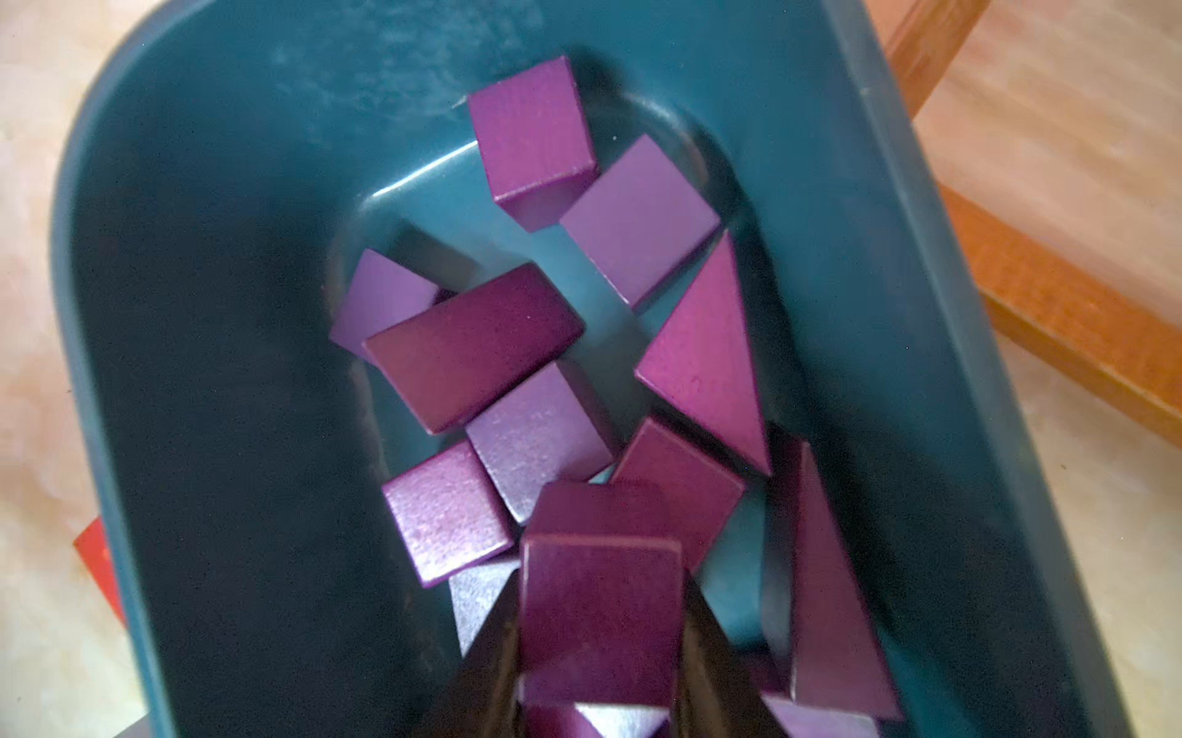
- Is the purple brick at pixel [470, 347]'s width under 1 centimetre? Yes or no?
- no
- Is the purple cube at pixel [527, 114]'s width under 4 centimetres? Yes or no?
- yes
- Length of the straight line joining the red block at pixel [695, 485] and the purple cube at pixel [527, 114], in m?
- 0.101 metres
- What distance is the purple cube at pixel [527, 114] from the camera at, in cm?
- 11.1 centimetres
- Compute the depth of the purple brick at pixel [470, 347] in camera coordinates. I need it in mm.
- 114 millimetres
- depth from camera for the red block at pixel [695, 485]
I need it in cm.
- 10.3 centimetres
